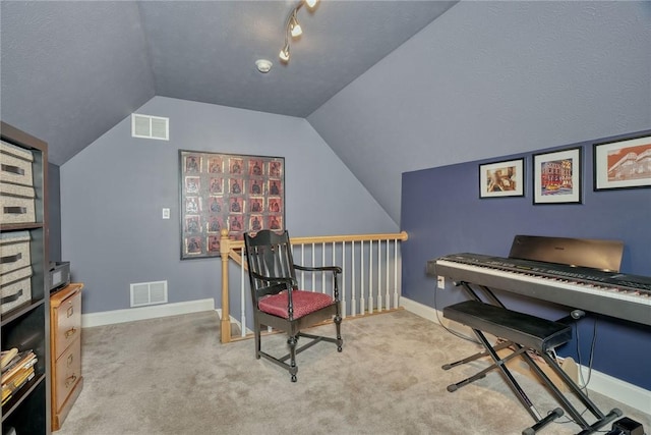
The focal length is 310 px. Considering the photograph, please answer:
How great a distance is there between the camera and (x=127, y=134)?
11.0 feet

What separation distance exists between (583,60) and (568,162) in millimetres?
728

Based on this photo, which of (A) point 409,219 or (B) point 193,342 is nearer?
(B) point 193,342

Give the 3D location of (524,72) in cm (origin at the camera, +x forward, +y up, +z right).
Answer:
(198, 92, 127)

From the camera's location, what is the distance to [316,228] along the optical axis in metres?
4.36

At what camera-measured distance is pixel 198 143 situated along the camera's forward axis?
12.0 feet

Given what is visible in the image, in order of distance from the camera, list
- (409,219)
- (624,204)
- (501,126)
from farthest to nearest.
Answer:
1. (409,219)
2. (501,126)
3. (624,204)

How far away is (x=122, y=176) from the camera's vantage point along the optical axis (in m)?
3.36

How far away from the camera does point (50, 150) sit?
2.64 m

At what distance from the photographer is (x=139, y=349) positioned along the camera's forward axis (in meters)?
2.67

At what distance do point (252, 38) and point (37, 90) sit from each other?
141 centimetres

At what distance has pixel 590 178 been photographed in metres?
2.10

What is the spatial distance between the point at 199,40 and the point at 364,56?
1.30 m

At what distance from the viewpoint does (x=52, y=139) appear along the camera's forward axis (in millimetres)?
2527

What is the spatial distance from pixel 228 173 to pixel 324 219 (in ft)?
4.75

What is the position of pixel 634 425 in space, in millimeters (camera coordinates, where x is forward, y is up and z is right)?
(1448, -969, 1441)

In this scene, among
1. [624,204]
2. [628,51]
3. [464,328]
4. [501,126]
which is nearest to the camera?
[628,51]

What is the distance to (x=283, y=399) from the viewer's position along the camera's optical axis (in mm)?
1947

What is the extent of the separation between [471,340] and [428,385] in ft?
3.06

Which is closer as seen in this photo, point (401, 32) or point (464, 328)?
point (401, 32)

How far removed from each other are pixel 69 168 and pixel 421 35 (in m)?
3.51

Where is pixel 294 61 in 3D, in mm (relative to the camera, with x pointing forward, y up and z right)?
(2686, 1347, -269)

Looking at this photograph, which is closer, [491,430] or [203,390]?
[491,430]
